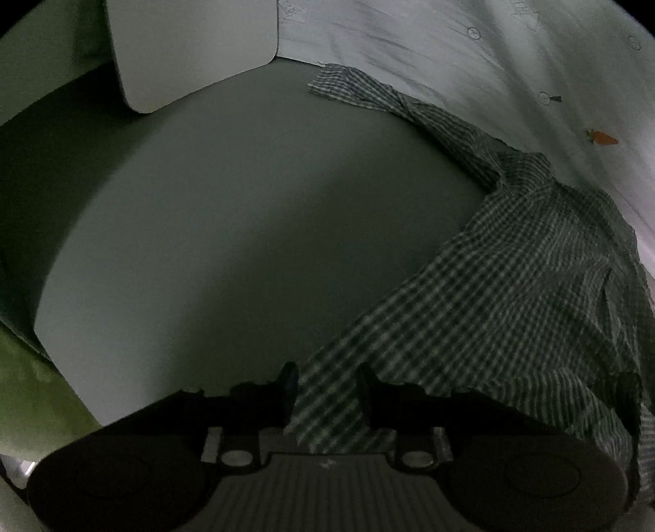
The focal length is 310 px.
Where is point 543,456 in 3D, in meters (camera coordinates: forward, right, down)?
(0.047, 0.050, 0.041)

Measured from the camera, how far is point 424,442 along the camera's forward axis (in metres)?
0.063

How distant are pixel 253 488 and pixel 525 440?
0.064 meters

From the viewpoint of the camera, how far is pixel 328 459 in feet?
0.195

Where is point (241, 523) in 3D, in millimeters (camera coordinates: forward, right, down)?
(38, -15, 42)

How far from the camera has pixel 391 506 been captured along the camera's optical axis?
0.143ft

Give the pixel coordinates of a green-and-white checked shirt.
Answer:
(531, 262)

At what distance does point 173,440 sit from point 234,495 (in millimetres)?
24

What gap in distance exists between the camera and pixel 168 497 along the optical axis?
40 millimetres

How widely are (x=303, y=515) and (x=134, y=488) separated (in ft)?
0.111

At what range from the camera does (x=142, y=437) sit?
0.190 feet

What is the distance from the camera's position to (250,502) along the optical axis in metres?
0.044

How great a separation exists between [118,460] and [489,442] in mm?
87

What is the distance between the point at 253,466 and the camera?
2.18 inches

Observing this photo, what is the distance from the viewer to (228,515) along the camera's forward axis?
0.039 metres

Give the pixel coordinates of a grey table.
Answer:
(229, 228)
